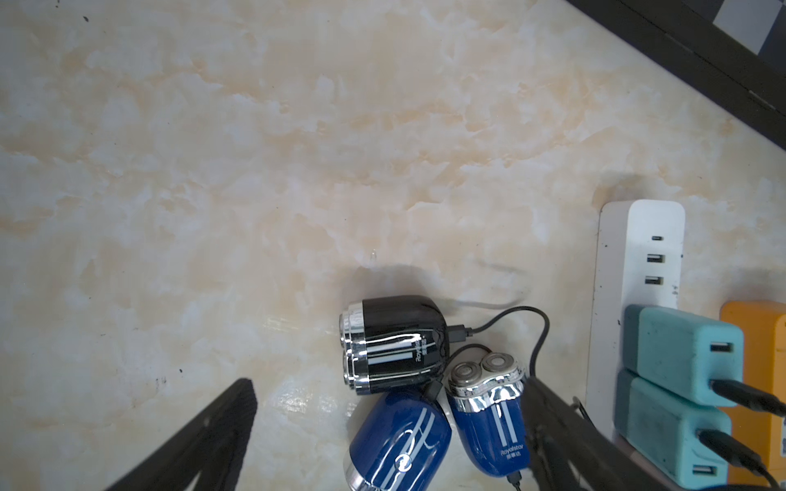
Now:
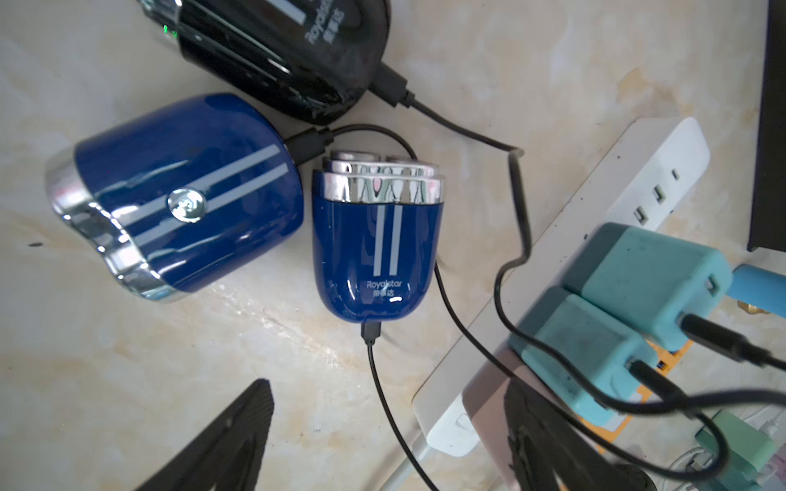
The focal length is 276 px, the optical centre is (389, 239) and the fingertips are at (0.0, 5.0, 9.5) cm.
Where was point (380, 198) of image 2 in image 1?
[491, 401]
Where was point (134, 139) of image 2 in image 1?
[369, 442]
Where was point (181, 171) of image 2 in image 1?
[394, 449]
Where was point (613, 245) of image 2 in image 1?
[637, 330]
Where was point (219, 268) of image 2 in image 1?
[426, 483]
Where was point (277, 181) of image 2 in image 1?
[434, 424]
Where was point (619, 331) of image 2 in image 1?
[674, 412]
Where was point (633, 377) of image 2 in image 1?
[705, 446]
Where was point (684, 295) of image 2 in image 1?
[701, 369]
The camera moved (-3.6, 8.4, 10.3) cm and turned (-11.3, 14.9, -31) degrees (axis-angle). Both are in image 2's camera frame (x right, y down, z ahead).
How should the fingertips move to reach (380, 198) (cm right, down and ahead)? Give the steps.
In image 1: (491, 401)
Lens distortion: small, but non-square pixels can throw off triangulation
Depth by eye ≈ 10.0 cm
Right of the camera = (x - centre x) × depth / focal length = (380 - 389) × 10.0 / 276 = -0.3 cm
Down from the camera = (y - centre y) × depth / focal length = (198 - 239) × 10.0 / 276 = -1.5 cm
Offset = (right, down, depth) - fingertips = (-0.3, -1.5, 10.0) - (0.0, 5.0, 9.5) = (-0.3, -6.5, 0.5) cm
Between the fingers? no
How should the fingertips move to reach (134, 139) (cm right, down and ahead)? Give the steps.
In image 1: (369, 442)
Lens distortion: small, but non-square pixels can throw off triangulation
Depth by eye ≈ 8.4 cm
Right of the camera ≈ -7.8 cm
Down from the camera ≈ -2.8 cm
Offset = (right, down, depth) - fingertips = (-7.8, -2.8, 8.4) - (0.0, 5.0, 9.5) = (-7.8, -7.8, -1.1) cm
Between the fingers? no
